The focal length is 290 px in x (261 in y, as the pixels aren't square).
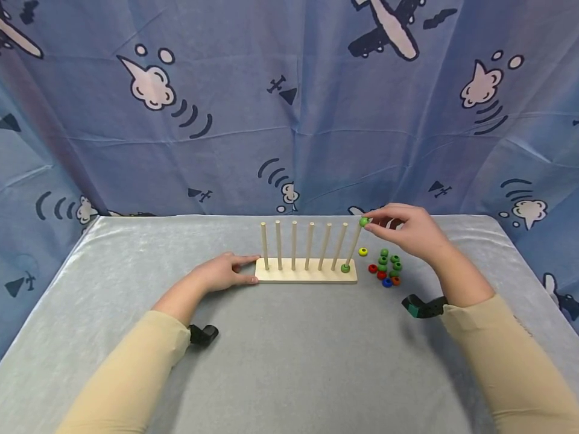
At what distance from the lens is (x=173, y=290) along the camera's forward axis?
18.34 inches

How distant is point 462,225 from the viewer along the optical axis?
0.710m

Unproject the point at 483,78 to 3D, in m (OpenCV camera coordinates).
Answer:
(0.348, -0.277, 0.508)

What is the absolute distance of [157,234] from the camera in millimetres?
684

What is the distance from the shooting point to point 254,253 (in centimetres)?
61.3

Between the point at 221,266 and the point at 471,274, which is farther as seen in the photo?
the point at 221,266

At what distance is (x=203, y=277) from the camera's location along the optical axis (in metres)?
0.494

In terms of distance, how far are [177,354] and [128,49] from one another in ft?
1.662

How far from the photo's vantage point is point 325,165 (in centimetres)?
62.1

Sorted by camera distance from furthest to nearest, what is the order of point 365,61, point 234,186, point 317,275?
point 234,186
point 317,275
point 365,61

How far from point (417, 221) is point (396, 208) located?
1.48 inches

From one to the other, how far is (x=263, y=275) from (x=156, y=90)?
41.4cm

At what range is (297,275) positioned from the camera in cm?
59.0

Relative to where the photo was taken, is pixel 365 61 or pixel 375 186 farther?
pixel 375 186

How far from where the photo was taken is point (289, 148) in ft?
1.985

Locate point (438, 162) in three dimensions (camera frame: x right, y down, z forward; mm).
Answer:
(334, -135, 635)

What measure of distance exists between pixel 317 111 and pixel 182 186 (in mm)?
334

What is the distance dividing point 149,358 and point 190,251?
1.041 feet

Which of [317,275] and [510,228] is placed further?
[510,228]

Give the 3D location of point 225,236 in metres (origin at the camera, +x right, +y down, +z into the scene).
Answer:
(-0.149, 0.051, 0.678)

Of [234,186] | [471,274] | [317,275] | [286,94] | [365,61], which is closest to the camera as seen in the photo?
[471,274]

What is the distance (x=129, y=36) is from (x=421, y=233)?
1.754ft

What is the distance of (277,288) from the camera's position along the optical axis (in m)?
0.585
